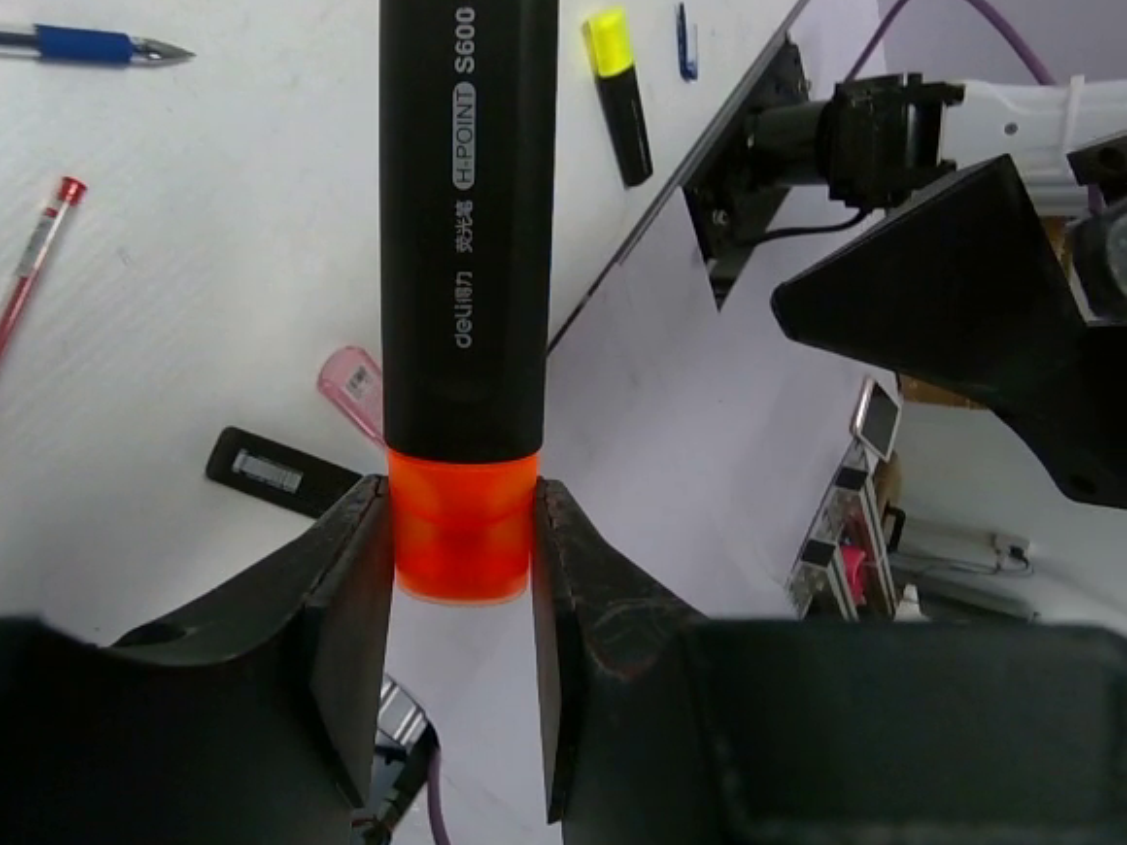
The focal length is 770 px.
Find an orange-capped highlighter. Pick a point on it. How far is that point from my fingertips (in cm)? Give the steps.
Where the fingertips would meet: at (463, 495), depth ≈ 14.9 cm
Orange-capped highlighter: at (469, 28), depth ≈ 10.1 cm
Forward = object depth - fingertip depth = 10.1 - 14.9 = -4.8 cm
Right of the fingertips ≈ 0.2 cm
Down from the fingertips ≈ -6.7 cm
Distance = √(forward² + right² + down²) = √((-4.8)² + 0.2² + (-6.7)²) = 8.2 cm
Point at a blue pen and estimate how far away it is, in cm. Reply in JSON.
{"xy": [59, 43], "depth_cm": 25.0}
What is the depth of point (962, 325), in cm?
18.6
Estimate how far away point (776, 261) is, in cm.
68.4
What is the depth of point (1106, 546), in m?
2.223
